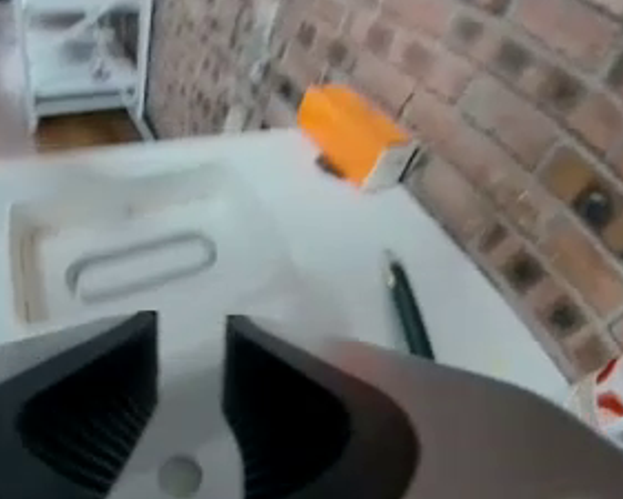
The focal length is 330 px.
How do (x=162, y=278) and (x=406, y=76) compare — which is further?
(x=406, y=76)

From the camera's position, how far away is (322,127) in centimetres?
55.3

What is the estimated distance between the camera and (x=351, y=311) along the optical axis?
390 mm

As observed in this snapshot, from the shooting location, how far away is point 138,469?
0.705 ft

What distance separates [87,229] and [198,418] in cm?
21.2

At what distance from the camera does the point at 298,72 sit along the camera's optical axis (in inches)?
27.58

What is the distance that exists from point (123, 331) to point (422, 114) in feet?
1.83

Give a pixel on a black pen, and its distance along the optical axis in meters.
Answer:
(411, 309), 0.391 meters

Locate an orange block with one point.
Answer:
[360, 136]

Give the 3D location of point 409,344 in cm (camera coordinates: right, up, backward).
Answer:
(10.3, -10.0, -37.1)

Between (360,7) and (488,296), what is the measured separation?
1.716 feet

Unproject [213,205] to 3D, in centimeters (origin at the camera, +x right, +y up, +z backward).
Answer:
(-11.4, 5.1, -38.7)

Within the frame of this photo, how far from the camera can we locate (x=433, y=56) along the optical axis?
0.48 meters

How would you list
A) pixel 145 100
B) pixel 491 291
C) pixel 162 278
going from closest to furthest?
pixel 162 278 < pixel 491 291 < pixel 145 100

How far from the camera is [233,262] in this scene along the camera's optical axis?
356mm

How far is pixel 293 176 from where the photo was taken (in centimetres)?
49.5

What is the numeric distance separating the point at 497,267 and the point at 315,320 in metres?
0.32

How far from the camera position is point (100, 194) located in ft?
0.94

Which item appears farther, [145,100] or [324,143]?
[145,100]
